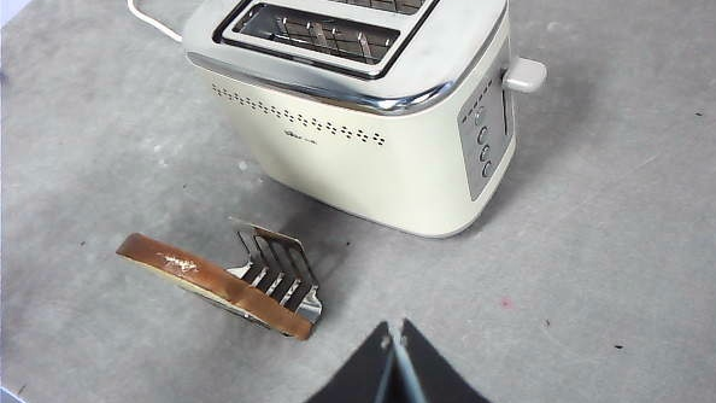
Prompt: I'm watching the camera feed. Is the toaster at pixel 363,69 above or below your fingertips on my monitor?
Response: above

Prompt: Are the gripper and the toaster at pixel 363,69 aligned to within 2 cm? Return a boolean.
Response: false

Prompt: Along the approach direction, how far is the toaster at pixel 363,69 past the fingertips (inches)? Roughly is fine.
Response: approx. 11 in

